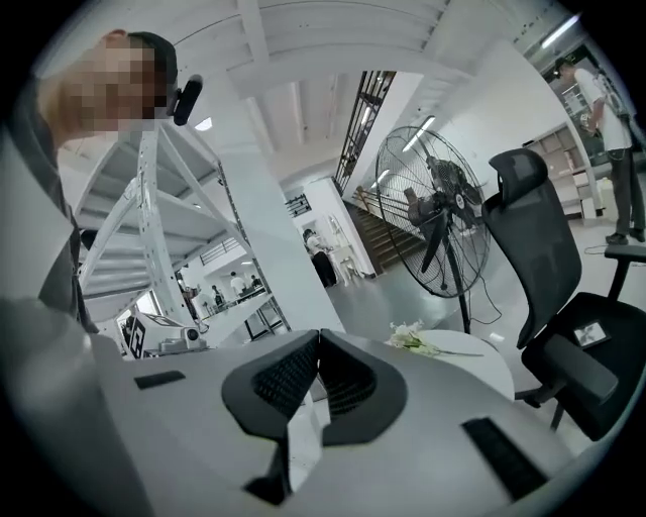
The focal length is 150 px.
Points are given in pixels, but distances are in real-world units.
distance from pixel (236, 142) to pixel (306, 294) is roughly 896 millimetres
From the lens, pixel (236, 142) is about 658 millimetres away.
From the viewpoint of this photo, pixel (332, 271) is 3483 millimetres away.
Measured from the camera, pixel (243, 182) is 658 millimetres away.
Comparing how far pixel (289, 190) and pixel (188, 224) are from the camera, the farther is pixel (289, 190).
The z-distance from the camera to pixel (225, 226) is 601 millimetres.
